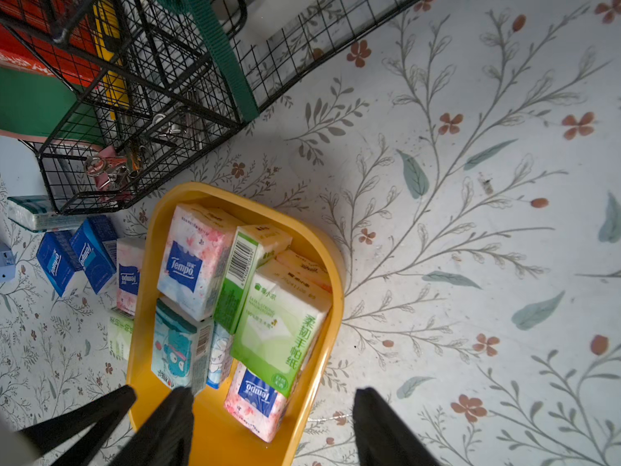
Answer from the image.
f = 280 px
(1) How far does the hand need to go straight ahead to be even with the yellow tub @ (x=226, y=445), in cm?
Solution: 10.3 cm
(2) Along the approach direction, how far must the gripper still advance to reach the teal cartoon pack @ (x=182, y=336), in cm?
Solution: 10.8 cm
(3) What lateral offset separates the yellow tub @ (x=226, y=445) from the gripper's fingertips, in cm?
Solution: left: 5.1 cm
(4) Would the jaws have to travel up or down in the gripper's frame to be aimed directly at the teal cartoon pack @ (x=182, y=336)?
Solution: down
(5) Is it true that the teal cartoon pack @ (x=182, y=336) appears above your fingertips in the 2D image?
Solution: yes
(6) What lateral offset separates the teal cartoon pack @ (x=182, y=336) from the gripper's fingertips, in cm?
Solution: left: 7.8 cm
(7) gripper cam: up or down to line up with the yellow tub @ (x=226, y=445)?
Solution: down
